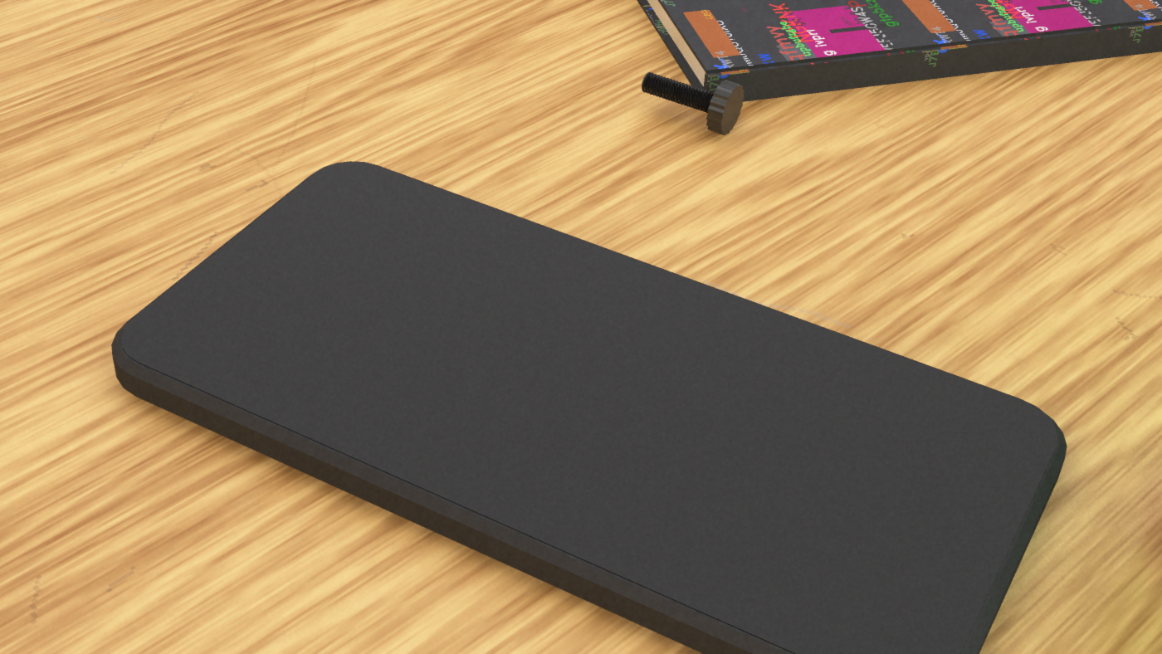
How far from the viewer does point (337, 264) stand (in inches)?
12.02

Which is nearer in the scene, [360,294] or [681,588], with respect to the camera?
[681,588]

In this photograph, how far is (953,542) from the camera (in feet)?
0.840

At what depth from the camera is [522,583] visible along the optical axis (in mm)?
256

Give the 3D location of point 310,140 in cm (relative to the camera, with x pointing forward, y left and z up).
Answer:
(35.3, 6.0, 4.1)

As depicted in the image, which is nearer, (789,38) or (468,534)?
(468,534)

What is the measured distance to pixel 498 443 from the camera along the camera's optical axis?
0.269 metres

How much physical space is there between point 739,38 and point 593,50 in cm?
3.6

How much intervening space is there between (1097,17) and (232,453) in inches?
9.57

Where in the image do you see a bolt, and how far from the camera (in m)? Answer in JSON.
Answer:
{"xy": [701, 100], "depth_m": 0.359}

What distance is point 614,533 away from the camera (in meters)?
0.254

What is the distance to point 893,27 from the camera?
1.263ft

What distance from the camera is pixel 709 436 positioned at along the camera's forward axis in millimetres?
273

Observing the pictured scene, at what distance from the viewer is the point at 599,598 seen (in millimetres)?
250

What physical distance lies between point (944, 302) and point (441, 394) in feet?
0.349

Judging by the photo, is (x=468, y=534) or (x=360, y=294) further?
(x=360, y=294)

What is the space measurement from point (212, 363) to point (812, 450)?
10.7 cm

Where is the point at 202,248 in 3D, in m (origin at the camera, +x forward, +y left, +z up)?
(0.321, 0.077, 0.016)
